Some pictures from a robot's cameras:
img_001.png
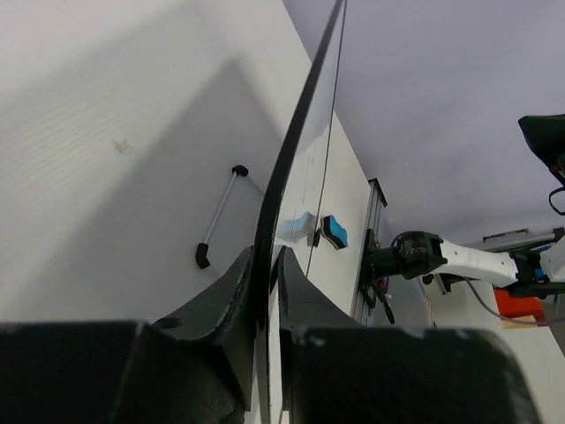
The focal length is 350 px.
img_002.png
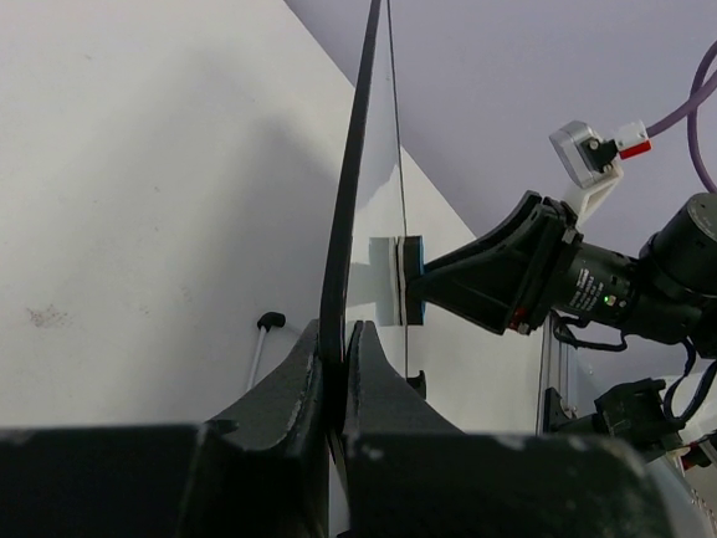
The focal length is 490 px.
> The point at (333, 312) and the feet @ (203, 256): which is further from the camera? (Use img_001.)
The feet @ (203, 256).
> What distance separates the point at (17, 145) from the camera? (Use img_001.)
23.0 centimeters.
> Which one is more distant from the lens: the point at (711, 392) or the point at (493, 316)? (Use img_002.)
The point at (711, 392).
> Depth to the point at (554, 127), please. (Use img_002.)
75.1 centimeters.
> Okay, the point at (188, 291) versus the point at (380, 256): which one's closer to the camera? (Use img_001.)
The point at (188, 291).
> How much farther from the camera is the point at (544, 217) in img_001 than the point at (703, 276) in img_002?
61.2 centimeters.
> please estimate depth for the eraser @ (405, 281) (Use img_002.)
38.6 centimeters.
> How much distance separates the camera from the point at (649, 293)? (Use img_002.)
34.6 centimeters.
